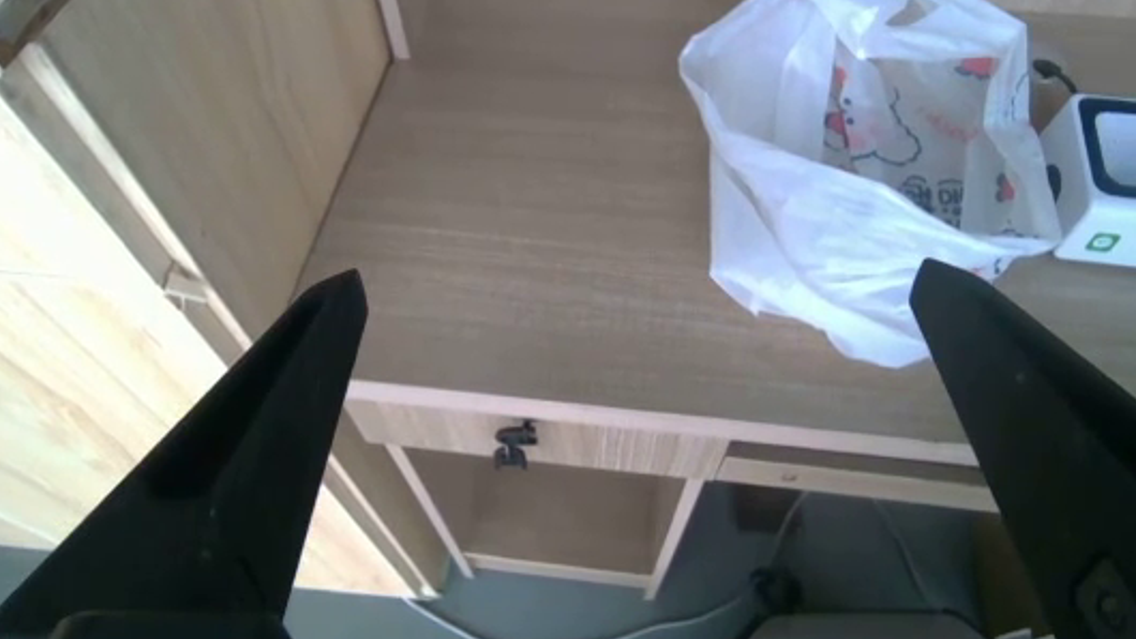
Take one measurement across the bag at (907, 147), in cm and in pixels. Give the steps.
Physical size ≈ 23.4 cm
Endpoints: (710, 182), (1029, 127)
Size in pixels = √((1029 − 710)² + (182 − 127)²) = 324 px
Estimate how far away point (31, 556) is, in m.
1.075
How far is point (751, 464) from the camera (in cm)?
52.8
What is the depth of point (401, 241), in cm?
51.9
